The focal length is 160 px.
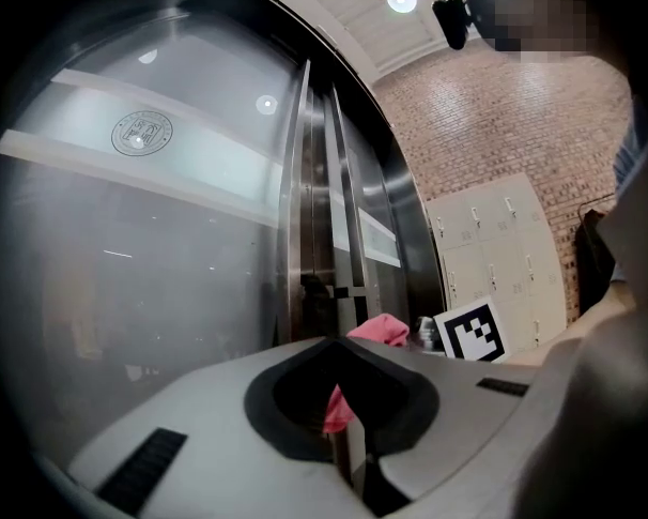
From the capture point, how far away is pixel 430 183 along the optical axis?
4.937 ft

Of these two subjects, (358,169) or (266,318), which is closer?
(266,318)

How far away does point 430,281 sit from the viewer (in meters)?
0.950

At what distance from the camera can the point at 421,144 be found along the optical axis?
5.244 feet

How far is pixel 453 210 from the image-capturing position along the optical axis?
101.7 cm

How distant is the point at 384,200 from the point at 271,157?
94.4cm

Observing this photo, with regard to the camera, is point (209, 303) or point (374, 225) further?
point (374, 225)

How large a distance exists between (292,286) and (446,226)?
4.274ft

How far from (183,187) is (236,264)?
0.177m

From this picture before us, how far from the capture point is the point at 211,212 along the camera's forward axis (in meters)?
0.259

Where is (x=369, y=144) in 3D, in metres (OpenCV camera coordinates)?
(0.397, -1.007, 1.213)

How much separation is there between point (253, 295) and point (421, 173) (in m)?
2.108

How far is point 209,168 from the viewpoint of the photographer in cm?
26.2

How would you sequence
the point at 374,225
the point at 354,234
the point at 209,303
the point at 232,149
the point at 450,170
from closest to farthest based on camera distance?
the point at 209,303 → the point at 232,149 → the point at 354,234 → the point at 374,225 → the point at 450,170

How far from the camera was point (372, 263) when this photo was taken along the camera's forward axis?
2.421 feet

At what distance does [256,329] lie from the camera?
27.9cm

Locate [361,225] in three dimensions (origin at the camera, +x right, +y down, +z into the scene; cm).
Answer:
(18.0, -16.3, 74.2)
